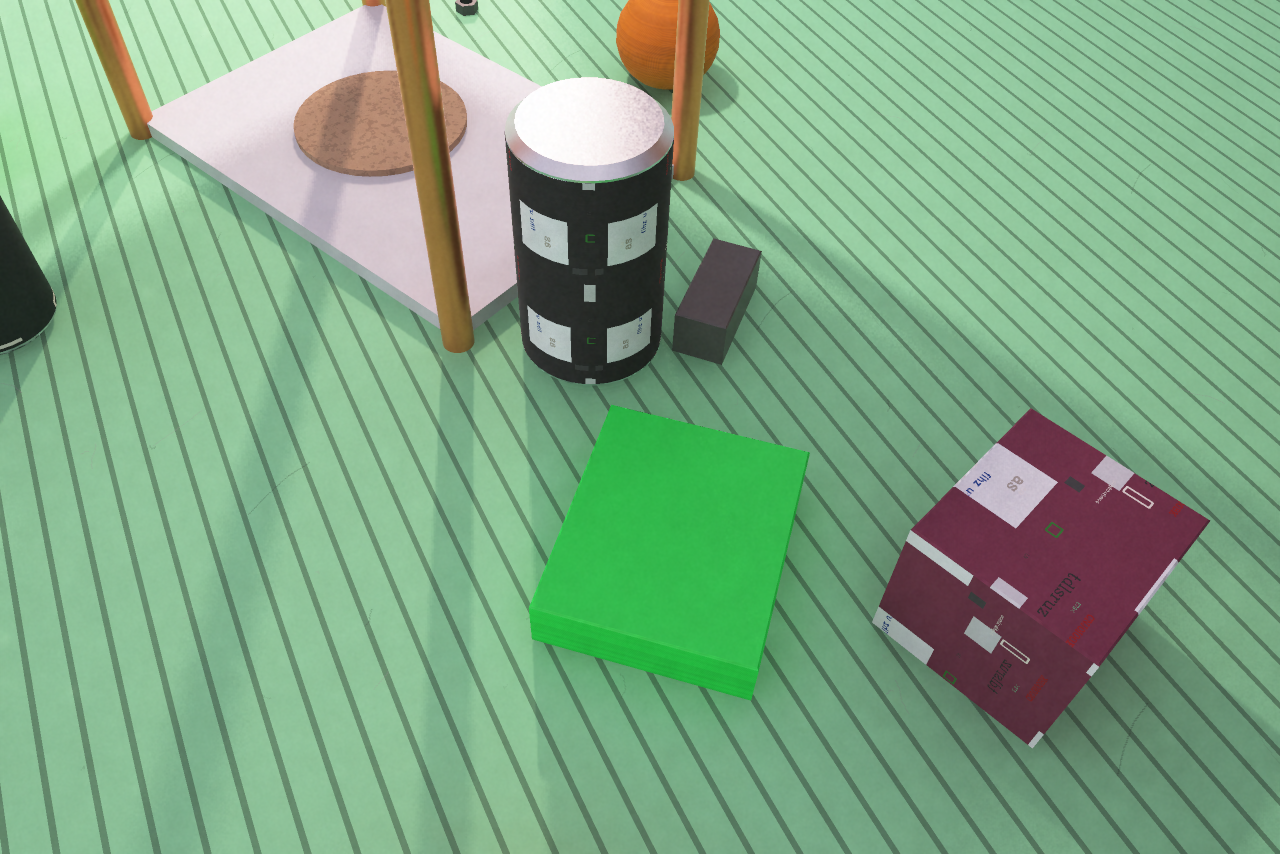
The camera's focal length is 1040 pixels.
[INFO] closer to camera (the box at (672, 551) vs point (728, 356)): the box at (672, 551)
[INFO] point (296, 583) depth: 16.1 inches
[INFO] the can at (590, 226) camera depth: 15.8 inches
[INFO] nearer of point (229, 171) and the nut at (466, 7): point (229, 171)
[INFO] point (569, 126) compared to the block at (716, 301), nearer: point (569, 126)
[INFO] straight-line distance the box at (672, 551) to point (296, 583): 5.9 inches
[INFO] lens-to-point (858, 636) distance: 15.8 inches
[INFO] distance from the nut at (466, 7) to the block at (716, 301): 12.8 inches
